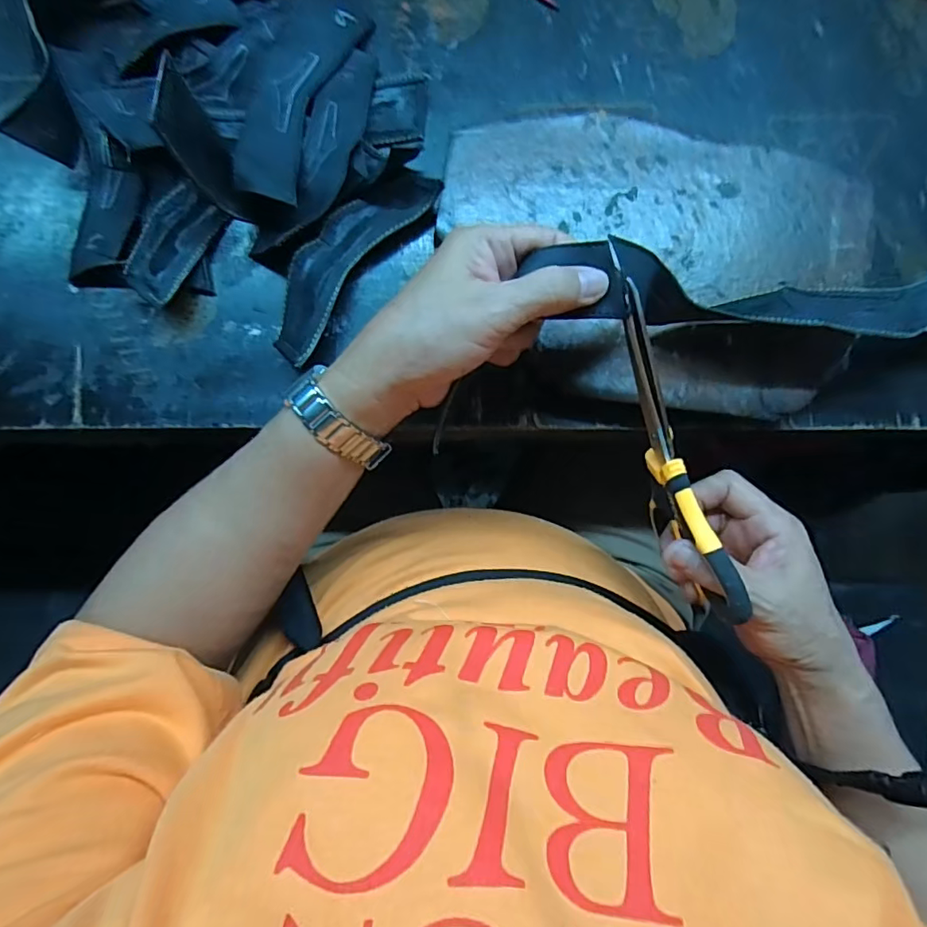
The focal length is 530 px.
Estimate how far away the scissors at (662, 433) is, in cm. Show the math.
Edges: (610, 245), (746, 624)
Physical size across the view ≈ 21.2 cm
Size in pixels = √((746 - 610)² + (624 - 245)²) = 403 px
Depth = focal length · physical size / size in pixels = 530 · 21.2 / 403 = 27.9 cm
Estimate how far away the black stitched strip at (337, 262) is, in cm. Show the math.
Edges: (416, 172), (276, 347)
Physical size across the view ≈ 13.5 cm
Size in pixels = √((416 - 276)² + (347 - 172)²) = 224 px
Depth = focal length · physical size / size in pixels = 530 · 13.5 / 224 = 31.9 cm
